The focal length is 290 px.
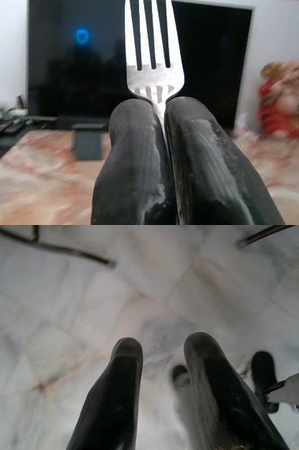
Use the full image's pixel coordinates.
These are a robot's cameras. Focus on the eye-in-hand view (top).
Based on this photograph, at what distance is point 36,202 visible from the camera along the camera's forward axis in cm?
44.1

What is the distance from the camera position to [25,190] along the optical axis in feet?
1.568

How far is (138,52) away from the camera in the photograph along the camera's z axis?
123 mm

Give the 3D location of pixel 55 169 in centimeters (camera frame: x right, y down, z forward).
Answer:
(-20.0, 11.9, 58.2)

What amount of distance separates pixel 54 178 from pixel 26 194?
0.257 feet

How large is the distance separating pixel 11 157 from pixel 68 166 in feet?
0.468

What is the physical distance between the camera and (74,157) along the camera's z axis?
0.665 m

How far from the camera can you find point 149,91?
0.365 ft

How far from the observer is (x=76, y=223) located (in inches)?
15.75

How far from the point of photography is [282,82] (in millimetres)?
1502

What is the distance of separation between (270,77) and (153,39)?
5.164 ft

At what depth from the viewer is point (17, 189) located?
0.478 metres

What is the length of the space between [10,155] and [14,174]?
11.8cm

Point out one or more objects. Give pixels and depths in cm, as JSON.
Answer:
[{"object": "silver fork", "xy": [155, 78], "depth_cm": 11.4}]

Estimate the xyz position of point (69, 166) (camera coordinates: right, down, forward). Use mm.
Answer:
(-173, 116, 603)
